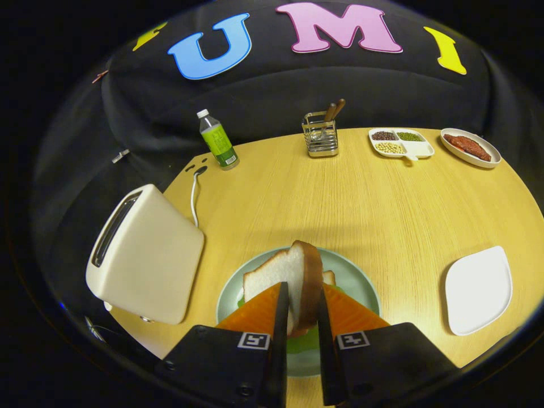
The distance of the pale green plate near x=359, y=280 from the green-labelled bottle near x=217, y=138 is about 50.8 cm.
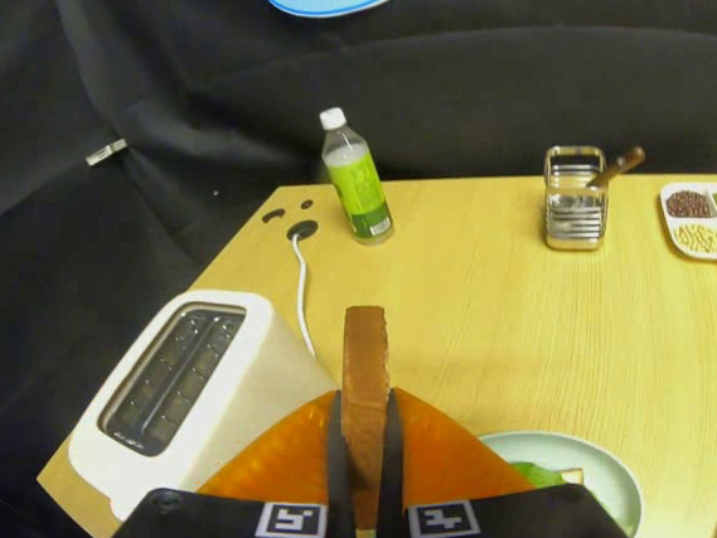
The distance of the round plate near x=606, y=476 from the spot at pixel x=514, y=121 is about 58.0 cm.
